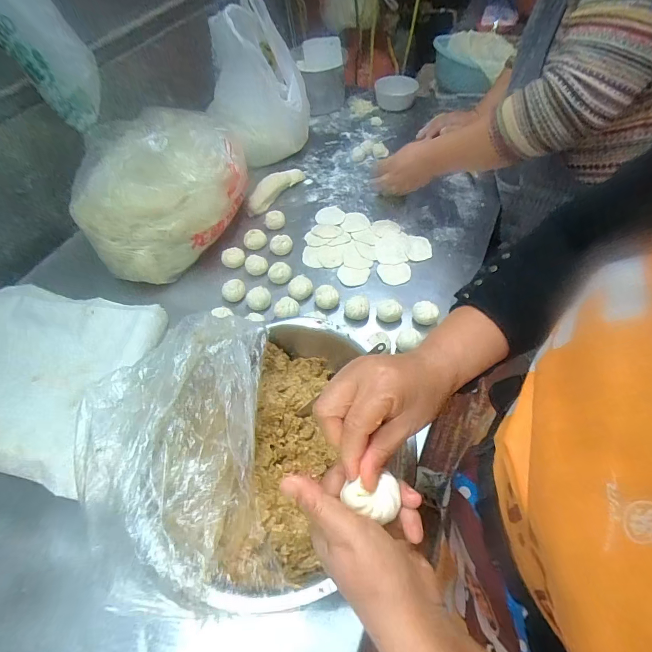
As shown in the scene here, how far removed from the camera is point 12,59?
0.588 metres

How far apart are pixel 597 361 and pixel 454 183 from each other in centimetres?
73.1

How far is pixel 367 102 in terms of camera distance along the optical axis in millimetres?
1040

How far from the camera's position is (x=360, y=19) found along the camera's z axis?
113.8 cm

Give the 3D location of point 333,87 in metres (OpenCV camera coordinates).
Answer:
(0.020, -0.650, 1.006)

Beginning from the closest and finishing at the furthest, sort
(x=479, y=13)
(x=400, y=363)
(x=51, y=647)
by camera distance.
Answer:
1. (x=400, y=363)
2. (x=51, y=647)
3. (x=479, y=13)

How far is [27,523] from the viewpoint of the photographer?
467 millimetres

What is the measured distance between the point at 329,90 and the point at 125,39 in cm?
50.5

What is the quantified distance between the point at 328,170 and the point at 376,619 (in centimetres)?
86.8

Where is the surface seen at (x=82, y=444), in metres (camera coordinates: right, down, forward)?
(-0.249, 0.121, 0.378)

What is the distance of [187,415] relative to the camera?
0.396m

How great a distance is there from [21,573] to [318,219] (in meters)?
0.708

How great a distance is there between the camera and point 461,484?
15.57 inches

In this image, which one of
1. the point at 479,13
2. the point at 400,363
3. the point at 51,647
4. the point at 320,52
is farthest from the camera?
the point at 479,13

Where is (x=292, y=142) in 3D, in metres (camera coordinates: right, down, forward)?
(-0.077, -0.422, 0.849)

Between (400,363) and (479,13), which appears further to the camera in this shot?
(479,13)

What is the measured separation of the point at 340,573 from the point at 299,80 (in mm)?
995

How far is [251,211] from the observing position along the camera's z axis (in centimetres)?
78.3

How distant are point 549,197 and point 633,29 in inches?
11.16

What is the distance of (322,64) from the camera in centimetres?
100.2

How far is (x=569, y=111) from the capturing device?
19.47 inches

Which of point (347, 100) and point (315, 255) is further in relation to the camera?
point (347, 100)

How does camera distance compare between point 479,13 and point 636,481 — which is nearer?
point 636,481
